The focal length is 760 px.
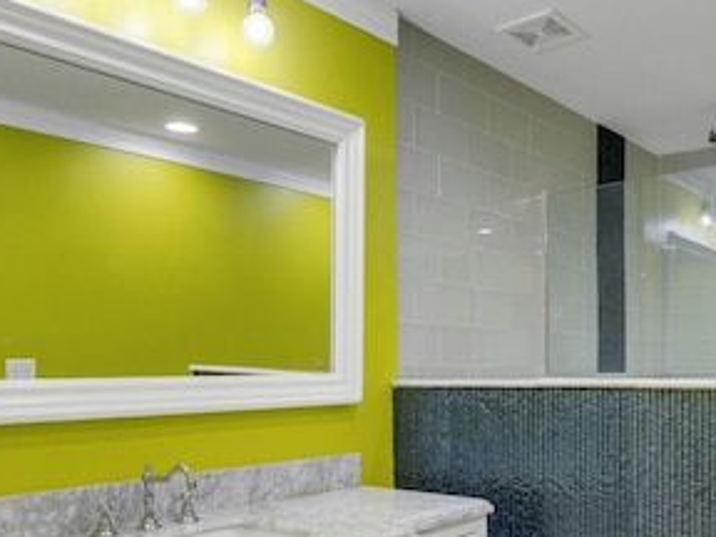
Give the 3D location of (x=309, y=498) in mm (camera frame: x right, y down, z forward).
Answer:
(-137, 671, 2159)

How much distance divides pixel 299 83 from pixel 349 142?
22cm

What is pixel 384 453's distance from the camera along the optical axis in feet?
8.00

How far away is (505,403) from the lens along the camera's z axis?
2.14 metres

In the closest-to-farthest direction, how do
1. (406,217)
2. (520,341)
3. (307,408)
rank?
(307,408), (406,217), (520,341)

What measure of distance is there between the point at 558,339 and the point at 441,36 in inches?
54.8

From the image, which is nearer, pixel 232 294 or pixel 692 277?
pixel 232 294

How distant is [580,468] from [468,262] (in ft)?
3.76

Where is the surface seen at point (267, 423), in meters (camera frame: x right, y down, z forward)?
(-0.25, 0.45, 2.16)

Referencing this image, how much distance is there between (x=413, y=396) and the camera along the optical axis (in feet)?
8.00

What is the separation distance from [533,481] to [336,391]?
649 mm

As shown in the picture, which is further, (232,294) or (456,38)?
(456,38)

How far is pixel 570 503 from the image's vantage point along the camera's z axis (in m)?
1.96

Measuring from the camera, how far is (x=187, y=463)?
1.97 m

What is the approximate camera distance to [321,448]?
2.27 metres

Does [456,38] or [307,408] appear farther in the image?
[456,38]

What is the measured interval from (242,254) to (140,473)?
66cm

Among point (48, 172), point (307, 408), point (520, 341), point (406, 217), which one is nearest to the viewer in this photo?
point (48, 172)

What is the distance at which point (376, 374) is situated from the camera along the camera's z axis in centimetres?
246

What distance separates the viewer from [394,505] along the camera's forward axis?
77.3 inches

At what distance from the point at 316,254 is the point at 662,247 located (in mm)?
1856

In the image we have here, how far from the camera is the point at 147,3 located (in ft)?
6.73

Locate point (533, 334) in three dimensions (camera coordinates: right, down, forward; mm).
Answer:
(774, 295, 3256)
